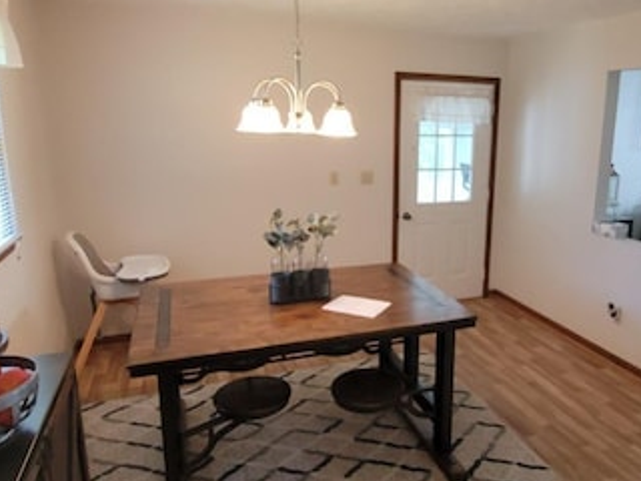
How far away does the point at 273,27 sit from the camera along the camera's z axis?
3917 mm

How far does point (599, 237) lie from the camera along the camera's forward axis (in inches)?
139

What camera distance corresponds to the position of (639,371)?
128 inches

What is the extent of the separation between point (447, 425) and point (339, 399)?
56cm

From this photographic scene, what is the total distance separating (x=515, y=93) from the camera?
4344mm

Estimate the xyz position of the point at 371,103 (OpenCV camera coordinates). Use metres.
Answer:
(0.44, -1.13, 4.23)

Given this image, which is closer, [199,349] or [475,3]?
[199,349]

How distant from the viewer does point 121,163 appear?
155 inches

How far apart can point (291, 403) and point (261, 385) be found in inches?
23.5

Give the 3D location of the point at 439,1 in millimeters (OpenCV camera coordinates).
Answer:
(729, -1440, 3039)

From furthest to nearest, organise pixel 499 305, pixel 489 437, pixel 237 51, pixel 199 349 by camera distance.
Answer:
pixel 499 305, pixel 237 51, pixel 489 437, pixel 199 349

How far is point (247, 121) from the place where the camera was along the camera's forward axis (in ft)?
7.55

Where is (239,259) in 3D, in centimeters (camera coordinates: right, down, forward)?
(-61, 15, 428)

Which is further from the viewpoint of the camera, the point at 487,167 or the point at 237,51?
the point at 487,167

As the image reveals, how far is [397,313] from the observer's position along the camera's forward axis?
7.89ft

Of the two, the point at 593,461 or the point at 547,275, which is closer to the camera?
the point at 593,461

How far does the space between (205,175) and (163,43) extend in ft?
3.14

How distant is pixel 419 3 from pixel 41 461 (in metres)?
2.97

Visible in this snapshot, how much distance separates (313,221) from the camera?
2.63m

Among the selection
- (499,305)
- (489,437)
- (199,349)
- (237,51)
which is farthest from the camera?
(499,305)

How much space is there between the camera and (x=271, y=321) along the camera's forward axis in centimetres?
238

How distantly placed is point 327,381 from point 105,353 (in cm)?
169

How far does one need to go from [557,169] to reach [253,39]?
251cm
